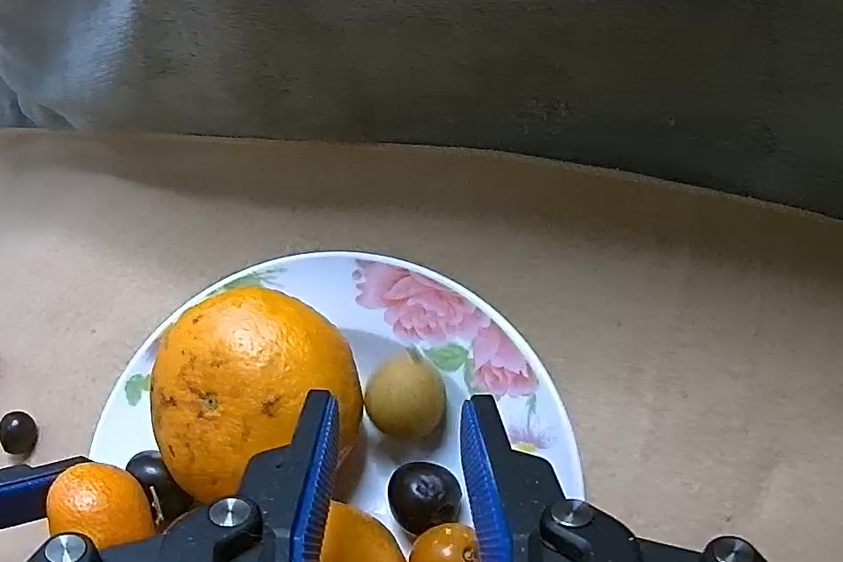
**If this photo were mirrored left-to-right, would the small mandarin located at (x=97, y=505) appear on the left or right of the yellow-green fruit located at (x=404, y=396)?
a. left b. right**
b

**Which side of the small mandarin located at (x=97, y=505), right or left, should a spoon go if it must sit between the small mandarin located at (x=97, y=505) and the yellow-green fruit located at (x=404, y=396) in the picture?
a. left b. right**
b

**If the tiny orange fruit located at (x=445, y=561) and the dark grape located at (x=18, y=430) were packed into a tray keeping their left-to-right order from the photo, which end would the dark grape located at (x=18, y=430) go in, left or right?
a. right b. left**
b

**Cutting a taut straight cable from the camera to each object, which object, the dark grape located at (x=18, y=430) or the small mandarin located at (x=97, y=505), gets the shorter cable?
a. the small mandarin b. the dark grape**
a

**Suppose two grippers wait at opposite side edges of the image. Which one, right or left, has the shorter reach to the dark grape located at (x=18, y=430)?
a. right b. left**
b

